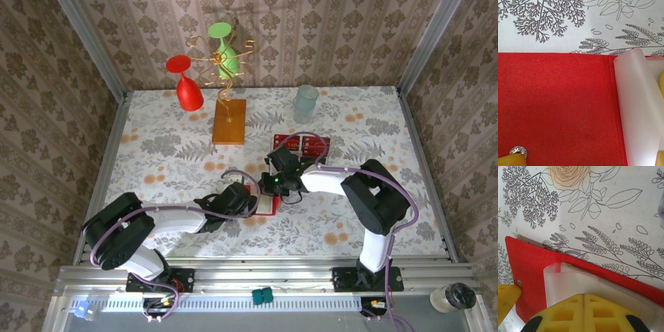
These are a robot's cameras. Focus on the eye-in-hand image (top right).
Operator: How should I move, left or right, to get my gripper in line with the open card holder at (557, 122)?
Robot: left
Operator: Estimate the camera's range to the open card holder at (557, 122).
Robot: 10.3 centimeters
